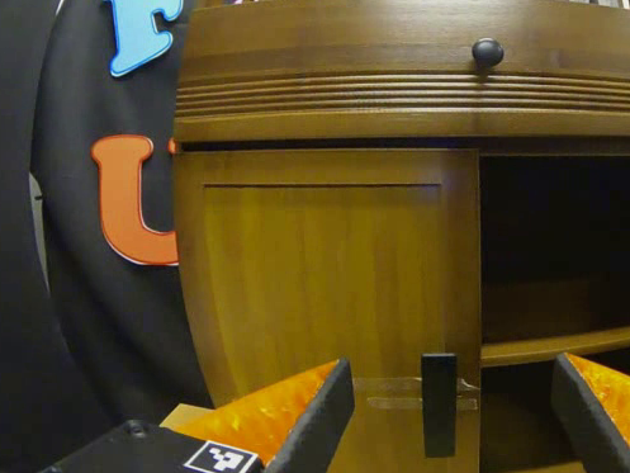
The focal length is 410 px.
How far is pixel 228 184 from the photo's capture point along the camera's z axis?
33.4 centimetres

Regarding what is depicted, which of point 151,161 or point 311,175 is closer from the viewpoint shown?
point 311,175

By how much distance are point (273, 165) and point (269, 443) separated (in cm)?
25.6

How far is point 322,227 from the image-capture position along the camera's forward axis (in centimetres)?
33.0

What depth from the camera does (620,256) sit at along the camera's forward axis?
45.3 centimetres

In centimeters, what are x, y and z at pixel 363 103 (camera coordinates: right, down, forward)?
(3.4, -11.7, 29.9)

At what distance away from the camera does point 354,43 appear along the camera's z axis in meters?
0.30

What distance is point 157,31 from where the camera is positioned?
753 millimetres

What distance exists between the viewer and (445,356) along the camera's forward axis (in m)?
0.32

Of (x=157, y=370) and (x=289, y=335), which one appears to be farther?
(x=157, y=370)

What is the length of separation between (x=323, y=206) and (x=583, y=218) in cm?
45.1

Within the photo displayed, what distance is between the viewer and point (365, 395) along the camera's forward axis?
36.5 cm

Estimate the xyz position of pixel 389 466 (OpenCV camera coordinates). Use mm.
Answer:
(53, 293, 386)

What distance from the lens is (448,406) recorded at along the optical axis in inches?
12.94

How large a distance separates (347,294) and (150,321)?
648 millimetres

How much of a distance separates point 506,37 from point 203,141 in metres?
0.27

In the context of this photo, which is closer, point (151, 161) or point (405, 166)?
point (405, 166)

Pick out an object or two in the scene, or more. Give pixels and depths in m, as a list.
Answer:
- wooden shoe cabinet (455, 85): 0.282 m
- dark vertical handle (439, 405): 0.331 m
- shelf (595, 341): 0.307 m
